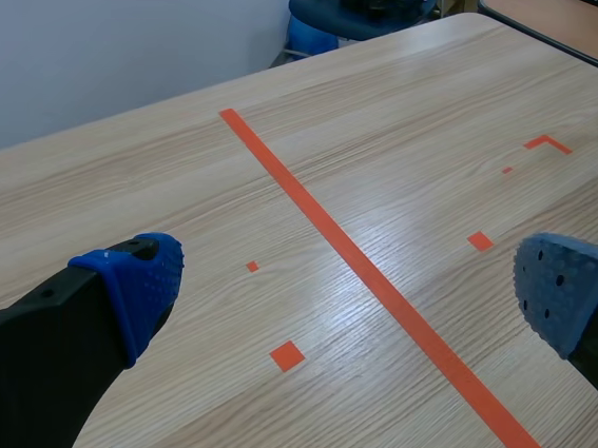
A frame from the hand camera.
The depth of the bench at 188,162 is 18.2 inches.
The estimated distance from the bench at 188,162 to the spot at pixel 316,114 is 6.7 inches.
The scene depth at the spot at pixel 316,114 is 20.6 inches.
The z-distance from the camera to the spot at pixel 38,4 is 36.0 inches.
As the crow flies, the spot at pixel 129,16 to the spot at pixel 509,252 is 43.8 inches.
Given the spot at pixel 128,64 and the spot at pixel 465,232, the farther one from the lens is the spot at pixel 128,64.
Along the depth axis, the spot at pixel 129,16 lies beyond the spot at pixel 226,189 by 26.0 inches.
